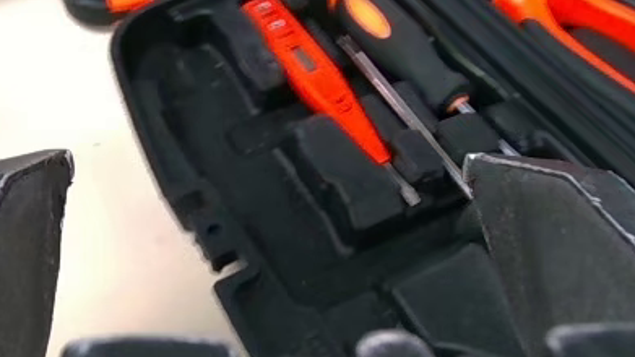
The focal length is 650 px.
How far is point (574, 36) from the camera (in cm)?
26.4
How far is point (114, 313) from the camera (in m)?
0.221
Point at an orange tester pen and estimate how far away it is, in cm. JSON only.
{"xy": [315, 72], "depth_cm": 26.1}
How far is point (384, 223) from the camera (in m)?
0.220
